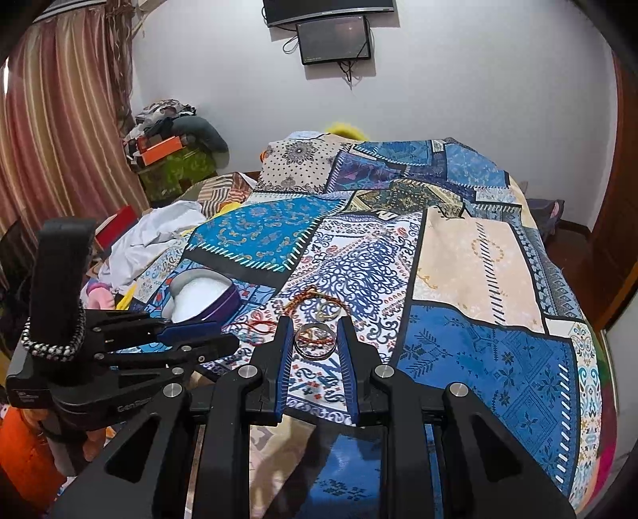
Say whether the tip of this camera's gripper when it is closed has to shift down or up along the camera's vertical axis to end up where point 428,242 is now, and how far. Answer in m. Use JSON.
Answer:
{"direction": "up", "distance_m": 0.063}

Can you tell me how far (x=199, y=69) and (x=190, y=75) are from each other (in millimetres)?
101

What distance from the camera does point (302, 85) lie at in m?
1.209

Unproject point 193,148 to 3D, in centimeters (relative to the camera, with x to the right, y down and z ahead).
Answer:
(-82.3, -81.3, 146.0)

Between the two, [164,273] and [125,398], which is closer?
[125,398]

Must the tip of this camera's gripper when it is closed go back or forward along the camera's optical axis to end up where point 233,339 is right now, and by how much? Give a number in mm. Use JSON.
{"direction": "forward", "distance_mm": 48}

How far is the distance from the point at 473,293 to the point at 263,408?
9.74 inches

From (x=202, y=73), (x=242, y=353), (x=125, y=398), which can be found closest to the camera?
(x=125, y=398)

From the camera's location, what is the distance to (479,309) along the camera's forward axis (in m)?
0.203

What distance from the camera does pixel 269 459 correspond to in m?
0.108

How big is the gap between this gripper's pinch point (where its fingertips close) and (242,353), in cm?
9.2

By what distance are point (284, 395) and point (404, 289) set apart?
0.593 feet

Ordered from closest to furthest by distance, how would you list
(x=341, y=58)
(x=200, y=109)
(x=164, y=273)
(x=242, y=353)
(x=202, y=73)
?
(x=242, y=353) → (x=164, y=273) → (x=341, y=58) → (x=202, y=73) → (x=200, y=109)

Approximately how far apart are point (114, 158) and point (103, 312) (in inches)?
73.48

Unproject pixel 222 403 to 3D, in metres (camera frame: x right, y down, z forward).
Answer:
(-0.027, 0.042, 0.062)

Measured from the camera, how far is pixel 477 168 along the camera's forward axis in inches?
22.03

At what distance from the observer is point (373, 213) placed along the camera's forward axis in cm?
39.2

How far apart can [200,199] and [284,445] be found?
119.3 centimetres

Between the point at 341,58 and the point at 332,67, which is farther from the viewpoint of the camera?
the point at 332,67

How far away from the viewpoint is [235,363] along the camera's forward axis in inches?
7.13

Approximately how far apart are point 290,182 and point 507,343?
611 millimetres

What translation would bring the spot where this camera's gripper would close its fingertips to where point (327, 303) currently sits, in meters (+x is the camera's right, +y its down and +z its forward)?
(0.015, -0.001, 0.097)

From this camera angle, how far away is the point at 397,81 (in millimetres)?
1036

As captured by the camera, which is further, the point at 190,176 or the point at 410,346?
the point at 190,176

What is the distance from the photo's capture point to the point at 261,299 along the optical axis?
296 millimetres

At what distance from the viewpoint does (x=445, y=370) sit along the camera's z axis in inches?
5.63

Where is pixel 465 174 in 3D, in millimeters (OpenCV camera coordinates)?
(437, -255, 565)
